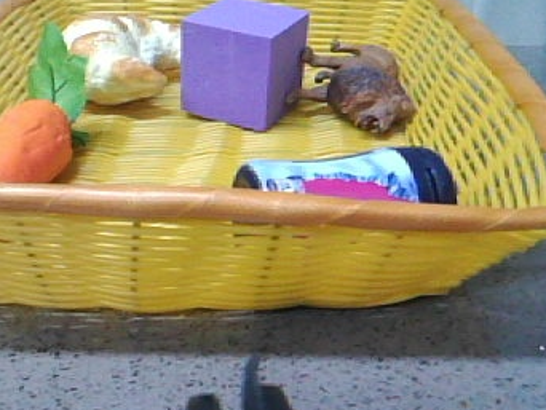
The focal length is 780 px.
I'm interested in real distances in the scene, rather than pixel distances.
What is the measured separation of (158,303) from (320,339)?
61 millimetres

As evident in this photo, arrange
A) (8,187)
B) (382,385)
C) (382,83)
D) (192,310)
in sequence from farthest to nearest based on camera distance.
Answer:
(382,83) > (192,310) > (382,385) > (8,187)

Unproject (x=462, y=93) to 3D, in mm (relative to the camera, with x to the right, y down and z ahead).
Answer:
(96, -57, 411)

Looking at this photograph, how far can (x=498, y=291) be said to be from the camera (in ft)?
1.069

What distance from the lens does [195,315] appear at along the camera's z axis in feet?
0.983

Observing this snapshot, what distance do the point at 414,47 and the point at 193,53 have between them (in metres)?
0.149

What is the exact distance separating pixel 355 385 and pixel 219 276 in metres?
0.059

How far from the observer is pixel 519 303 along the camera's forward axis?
31.7 cm

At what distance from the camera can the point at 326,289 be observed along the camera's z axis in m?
0.284

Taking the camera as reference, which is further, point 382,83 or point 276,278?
point 382,83

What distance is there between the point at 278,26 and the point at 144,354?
0.830ft

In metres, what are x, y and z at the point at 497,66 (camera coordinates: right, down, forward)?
(0.107, -0.066, 0.390)

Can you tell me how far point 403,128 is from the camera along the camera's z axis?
18.75 inches

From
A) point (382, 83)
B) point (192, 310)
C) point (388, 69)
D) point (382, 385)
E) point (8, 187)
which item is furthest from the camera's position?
point (388, 69)

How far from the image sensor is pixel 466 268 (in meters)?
0.279

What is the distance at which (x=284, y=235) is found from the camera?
0.832 ft

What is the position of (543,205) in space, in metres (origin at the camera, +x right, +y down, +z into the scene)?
(0.093, 0.000, 0.279)

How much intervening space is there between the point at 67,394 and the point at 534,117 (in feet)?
0.694

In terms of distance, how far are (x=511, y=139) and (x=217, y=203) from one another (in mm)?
148

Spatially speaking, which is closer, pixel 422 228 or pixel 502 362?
pixel 422 228

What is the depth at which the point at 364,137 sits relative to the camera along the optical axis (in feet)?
1.557

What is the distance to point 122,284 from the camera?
0.892 ft

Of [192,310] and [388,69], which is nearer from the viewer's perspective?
[192,310]
